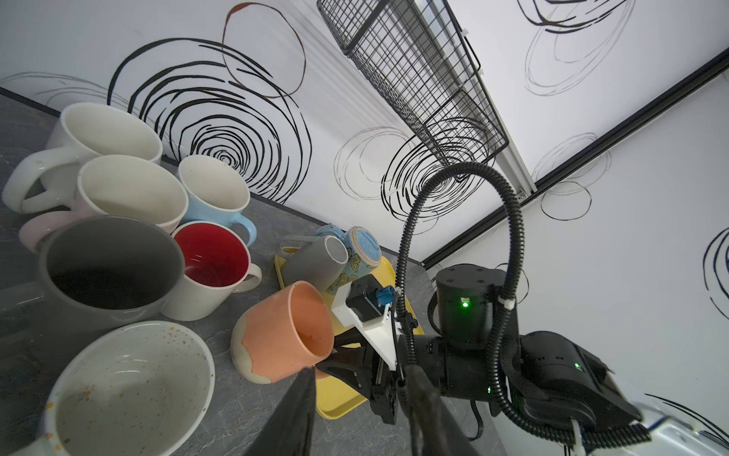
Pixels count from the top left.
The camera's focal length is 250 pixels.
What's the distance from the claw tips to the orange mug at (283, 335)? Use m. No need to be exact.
0.19 m away.
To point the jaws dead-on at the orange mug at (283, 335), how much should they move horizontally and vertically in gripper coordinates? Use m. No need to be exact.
Move the gripper 0.08 m to the left and 0.11 m down.
